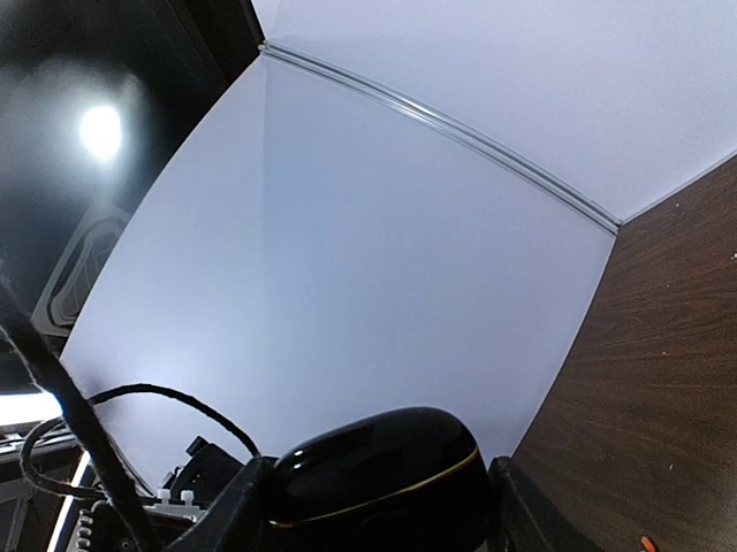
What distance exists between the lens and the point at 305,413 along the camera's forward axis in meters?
0.689

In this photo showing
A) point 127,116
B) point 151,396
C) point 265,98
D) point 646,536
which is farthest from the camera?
point 127,116

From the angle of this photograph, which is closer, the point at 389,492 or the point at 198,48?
the point at 389,492

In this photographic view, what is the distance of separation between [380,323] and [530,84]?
0.502 metres

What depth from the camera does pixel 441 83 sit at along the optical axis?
2.287 feet

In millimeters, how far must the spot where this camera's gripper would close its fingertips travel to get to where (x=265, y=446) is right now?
678

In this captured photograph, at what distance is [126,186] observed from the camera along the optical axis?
6.438 ft

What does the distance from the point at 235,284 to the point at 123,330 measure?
290 millimetres

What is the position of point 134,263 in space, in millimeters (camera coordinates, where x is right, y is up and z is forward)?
(-533, 21, 758)

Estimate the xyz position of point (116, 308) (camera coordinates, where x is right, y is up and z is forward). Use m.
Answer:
(-0.571, -0.078, 0.738)

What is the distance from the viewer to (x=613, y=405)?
16.21 inches

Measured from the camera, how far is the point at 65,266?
1775 millimetres

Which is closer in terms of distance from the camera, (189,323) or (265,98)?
(189,323)

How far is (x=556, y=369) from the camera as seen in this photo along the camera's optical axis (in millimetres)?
690

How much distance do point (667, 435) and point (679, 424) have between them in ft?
0.059

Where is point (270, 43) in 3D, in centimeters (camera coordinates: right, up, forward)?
(-26.7, 59.2, 86.0)

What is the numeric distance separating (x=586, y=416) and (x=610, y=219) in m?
0.467

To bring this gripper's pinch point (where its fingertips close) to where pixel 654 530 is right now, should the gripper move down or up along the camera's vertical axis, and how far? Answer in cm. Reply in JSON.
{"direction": "down", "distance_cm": 16.8}

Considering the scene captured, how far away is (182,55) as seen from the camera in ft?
6.030

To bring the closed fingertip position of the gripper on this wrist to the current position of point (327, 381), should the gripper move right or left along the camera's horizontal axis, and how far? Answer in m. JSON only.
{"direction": "left", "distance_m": 0.087}

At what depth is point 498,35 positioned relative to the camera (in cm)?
50.7

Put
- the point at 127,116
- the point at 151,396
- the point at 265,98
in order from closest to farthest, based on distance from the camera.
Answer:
the point at 151,396, the point at 265,98, the point at 127,116

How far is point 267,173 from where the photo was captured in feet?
2.599

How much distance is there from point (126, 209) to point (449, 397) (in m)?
2.200

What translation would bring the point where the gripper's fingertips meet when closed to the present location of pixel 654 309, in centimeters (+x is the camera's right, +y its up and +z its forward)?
(37.5, 0.6, 33.8)

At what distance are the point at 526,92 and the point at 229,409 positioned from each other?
2.610ft
